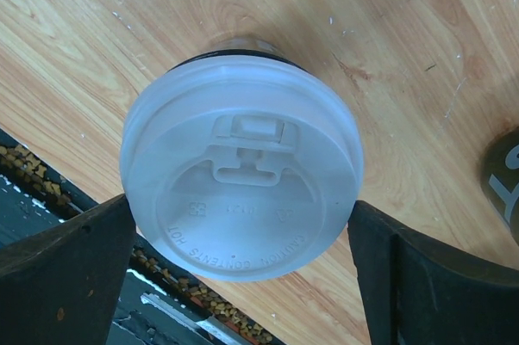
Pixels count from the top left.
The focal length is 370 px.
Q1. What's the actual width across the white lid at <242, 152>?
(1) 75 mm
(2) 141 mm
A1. 1

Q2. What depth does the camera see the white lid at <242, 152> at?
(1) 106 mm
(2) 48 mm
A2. 1

